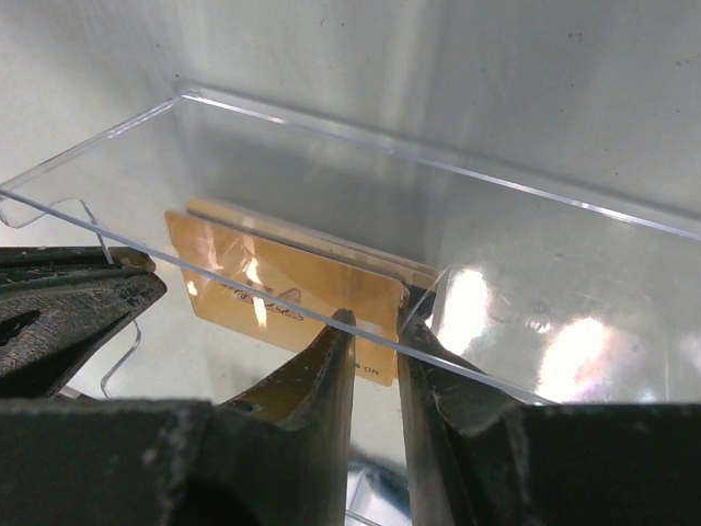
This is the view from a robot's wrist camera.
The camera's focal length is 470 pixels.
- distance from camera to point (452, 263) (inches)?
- 5.8 in
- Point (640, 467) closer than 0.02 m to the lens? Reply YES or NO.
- NO
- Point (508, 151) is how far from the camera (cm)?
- 11.7 cm
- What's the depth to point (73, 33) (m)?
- 0.154 m
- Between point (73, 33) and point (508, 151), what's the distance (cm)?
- 14.1 cm
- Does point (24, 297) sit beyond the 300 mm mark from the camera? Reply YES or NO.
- NO
